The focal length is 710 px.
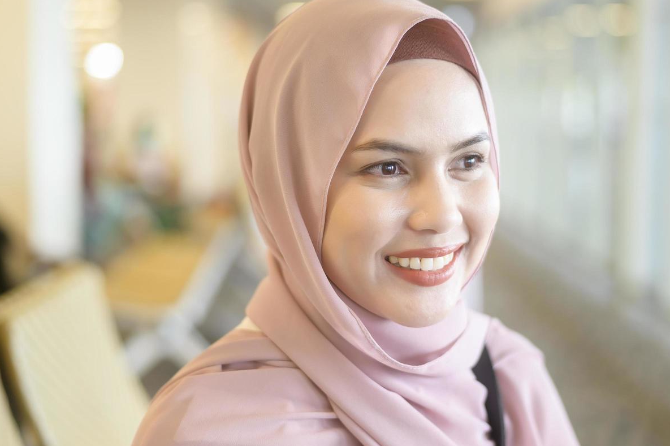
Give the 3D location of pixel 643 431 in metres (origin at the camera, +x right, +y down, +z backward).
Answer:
(1.51, 1.01, -3.39)

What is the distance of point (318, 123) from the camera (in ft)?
2.91

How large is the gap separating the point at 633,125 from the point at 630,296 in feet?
4.50

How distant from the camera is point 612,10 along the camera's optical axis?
6.12 metres

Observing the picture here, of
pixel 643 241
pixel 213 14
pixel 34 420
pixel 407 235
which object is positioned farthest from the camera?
pixel 213 14

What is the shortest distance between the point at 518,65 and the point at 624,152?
5866 mm

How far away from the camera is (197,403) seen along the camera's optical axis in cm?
91

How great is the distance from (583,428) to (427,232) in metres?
2.97

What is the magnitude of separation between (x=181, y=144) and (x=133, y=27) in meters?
1.63

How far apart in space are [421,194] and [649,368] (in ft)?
12.8

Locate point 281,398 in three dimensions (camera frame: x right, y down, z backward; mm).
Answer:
(-70, 233, -934)

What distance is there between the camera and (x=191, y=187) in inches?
393

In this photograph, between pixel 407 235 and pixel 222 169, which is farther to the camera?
pixel 222 169

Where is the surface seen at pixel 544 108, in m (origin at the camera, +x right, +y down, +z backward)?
(2.76, -1.50, -9.21)

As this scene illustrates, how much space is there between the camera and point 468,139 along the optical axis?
2.97 ft

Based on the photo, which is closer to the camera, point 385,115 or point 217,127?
point 385,115

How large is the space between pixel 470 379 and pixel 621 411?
3.04 metres

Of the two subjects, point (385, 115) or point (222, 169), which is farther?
point (222, 169)

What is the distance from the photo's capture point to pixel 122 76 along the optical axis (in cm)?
834

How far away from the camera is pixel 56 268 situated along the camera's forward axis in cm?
367

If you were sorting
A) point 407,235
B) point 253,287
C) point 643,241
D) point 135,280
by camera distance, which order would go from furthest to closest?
point 253,287
point 643,241
point 135,280
point 407,235

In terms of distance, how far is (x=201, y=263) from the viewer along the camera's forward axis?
15.7 ft

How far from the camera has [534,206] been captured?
34.3 ft
